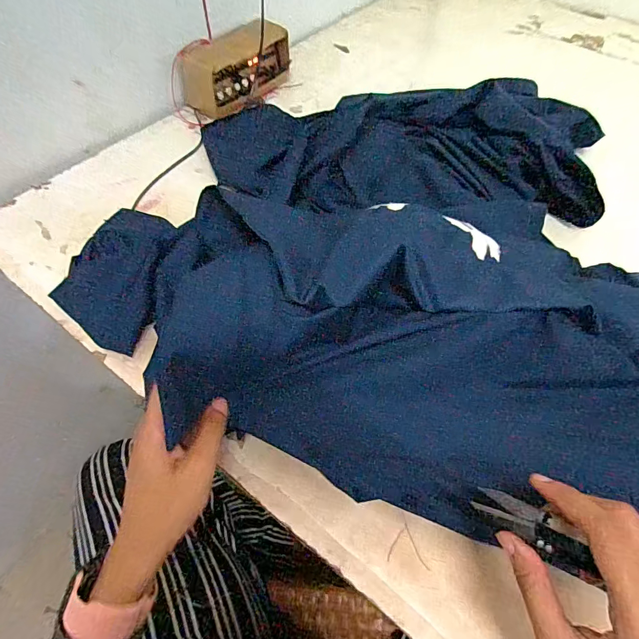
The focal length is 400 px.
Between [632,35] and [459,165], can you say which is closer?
[459,165]

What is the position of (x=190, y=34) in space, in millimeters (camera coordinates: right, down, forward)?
(-194, -427, 599)

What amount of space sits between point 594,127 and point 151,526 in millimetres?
731

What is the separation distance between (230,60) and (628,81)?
0.716 meters

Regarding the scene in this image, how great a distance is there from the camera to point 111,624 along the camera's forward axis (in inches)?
10.10

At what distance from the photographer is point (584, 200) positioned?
489 millimetres

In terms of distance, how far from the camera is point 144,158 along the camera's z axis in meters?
0.578

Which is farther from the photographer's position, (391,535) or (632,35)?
(632,35)

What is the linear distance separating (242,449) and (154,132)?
1.694 feet

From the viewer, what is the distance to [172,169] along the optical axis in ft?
1.868

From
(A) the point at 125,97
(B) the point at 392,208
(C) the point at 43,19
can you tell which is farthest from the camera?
(A) the point at 125,97

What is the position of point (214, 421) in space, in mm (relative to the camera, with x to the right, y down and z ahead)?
(-81, 78, 309)

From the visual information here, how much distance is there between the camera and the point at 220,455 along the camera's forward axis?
354mm

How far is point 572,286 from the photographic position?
37.2 centimetres

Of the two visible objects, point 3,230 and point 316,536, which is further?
point 3,230

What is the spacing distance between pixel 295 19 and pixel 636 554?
97.7 centimetres

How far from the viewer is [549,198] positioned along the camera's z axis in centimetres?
50.0

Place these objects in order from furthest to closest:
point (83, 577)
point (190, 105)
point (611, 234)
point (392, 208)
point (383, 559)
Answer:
point (190, 105), point (611, 234), point (392, 208), point (383, 559), point (83, 577)

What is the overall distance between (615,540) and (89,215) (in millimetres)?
598

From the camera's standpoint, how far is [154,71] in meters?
0.590

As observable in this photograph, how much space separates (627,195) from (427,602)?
0.598 metres

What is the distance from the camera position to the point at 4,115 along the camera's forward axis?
47.8 centimetres

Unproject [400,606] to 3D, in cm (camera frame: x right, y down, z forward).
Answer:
(6.1, 21.7, 30.2)
